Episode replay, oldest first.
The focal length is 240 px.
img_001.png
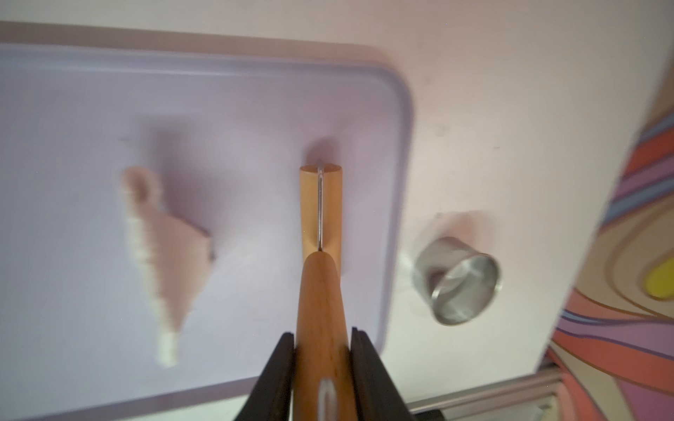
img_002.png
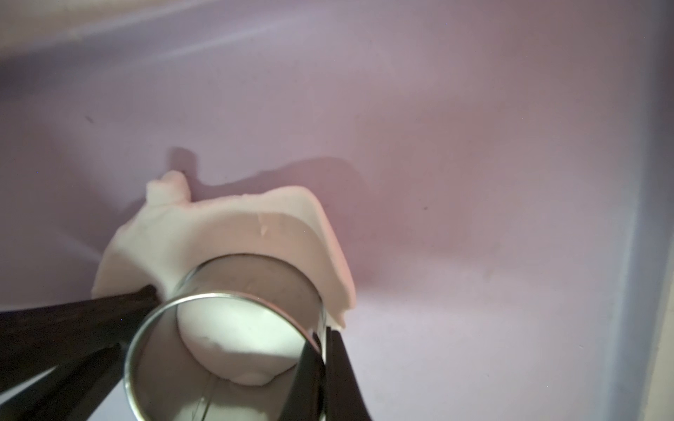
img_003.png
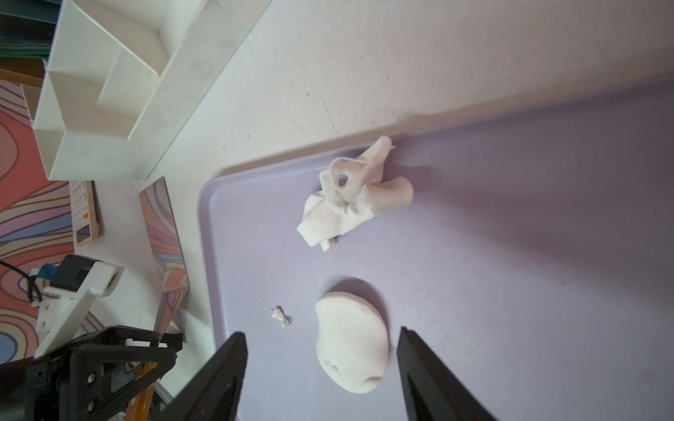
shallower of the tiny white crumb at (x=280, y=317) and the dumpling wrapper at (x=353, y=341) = dumpling wrapper
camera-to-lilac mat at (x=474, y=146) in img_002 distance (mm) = 95
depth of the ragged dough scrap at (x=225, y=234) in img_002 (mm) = 93
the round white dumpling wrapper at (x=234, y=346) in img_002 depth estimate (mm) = 100
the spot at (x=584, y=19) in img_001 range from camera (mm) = 185
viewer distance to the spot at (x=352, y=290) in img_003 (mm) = 179
